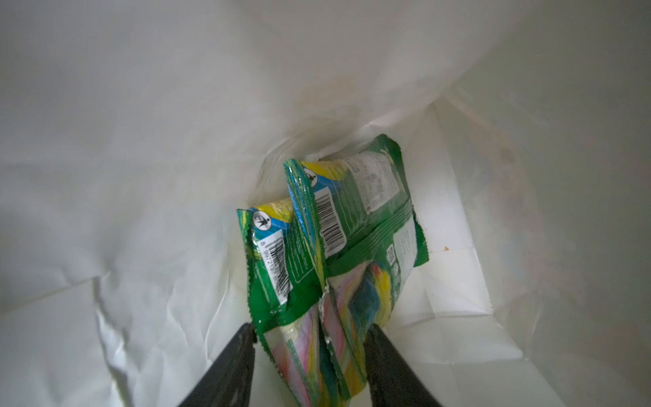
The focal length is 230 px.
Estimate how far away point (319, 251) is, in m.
0.11
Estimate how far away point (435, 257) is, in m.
0.24
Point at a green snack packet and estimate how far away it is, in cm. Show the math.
Position in the image: (285, 284)
Endpoints: (251, 314), (317, 301)
Span in pixels = √((317 - 251)² + (314 - 301)²) = 67 px
True span ≈ 3.0 cm
Depth = focal length × true span / span in pixels = 230 × 3.0 / 67 = 10.3 cm
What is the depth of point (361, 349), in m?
0.12
